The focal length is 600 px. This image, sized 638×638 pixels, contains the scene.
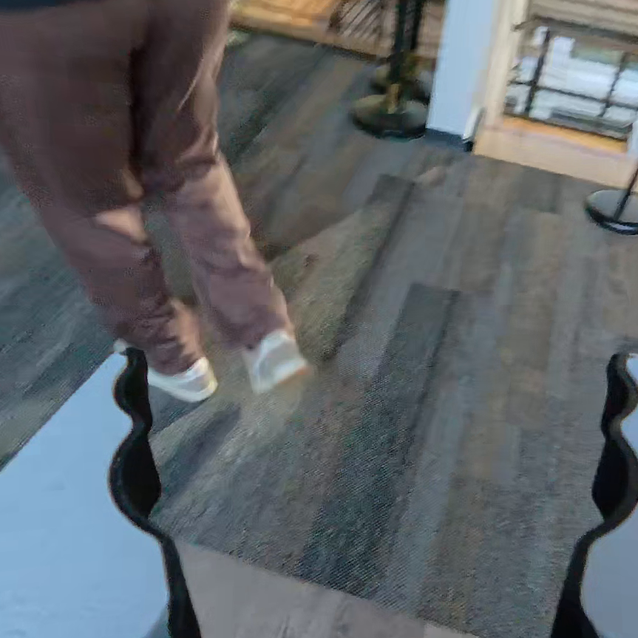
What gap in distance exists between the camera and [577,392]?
1503 millimetres

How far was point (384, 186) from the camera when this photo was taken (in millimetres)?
2216

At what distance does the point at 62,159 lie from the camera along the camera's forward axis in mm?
1003

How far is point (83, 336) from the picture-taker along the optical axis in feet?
5.300

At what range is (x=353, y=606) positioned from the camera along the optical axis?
1.079 meters

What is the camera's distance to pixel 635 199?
2172 mm

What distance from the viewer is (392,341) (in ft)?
5.346
